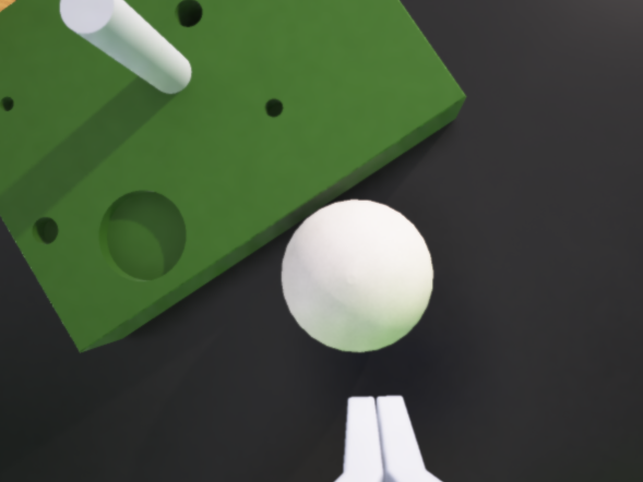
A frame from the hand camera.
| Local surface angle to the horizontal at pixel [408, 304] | 49° |
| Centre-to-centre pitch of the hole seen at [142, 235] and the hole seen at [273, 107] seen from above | 3 in |
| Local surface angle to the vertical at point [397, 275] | 55° |
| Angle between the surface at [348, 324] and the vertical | 55° |
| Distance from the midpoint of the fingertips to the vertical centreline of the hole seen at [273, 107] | 4 in |
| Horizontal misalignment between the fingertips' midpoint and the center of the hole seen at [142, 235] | 4 in |
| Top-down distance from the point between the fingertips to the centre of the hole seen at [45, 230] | 6 in |
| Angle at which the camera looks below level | 83° |
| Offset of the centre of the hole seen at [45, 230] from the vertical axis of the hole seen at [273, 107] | 4 in |
